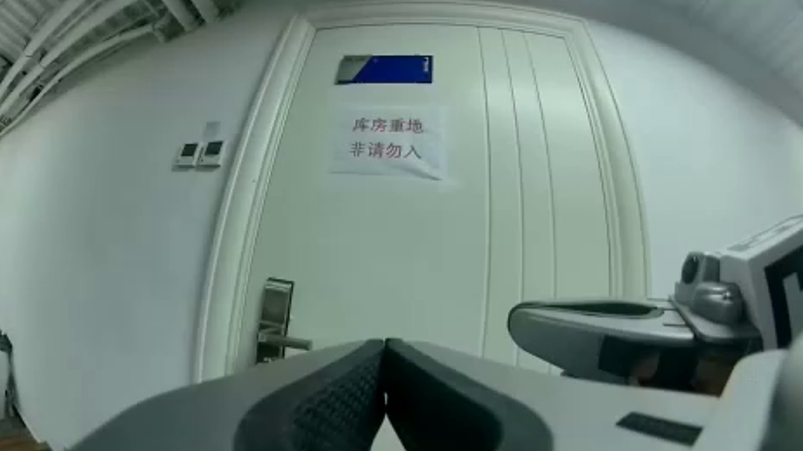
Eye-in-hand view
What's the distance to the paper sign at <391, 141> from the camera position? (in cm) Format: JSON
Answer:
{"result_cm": 65.1}
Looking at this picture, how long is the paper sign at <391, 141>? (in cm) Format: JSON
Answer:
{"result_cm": 28.6}
